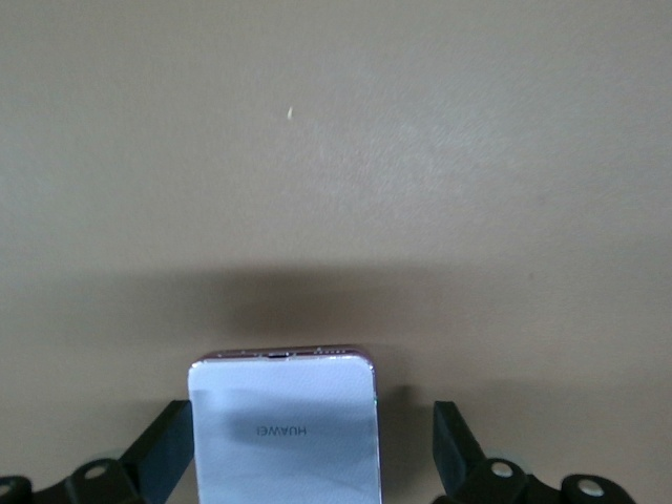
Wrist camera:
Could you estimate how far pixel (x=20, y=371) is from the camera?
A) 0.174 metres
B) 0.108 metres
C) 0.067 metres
A
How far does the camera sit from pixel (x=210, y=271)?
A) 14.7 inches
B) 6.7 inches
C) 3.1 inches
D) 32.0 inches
B
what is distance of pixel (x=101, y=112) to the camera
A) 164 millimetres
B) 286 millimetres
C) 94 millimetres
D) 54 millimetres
A
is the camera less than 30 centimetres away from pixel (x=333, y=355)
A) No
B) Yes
B
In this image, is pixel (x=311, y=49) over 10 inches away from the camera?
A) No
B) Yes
A
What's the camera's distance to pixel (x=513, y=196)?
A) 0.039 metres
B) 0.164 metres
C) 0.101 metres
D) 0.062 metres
B
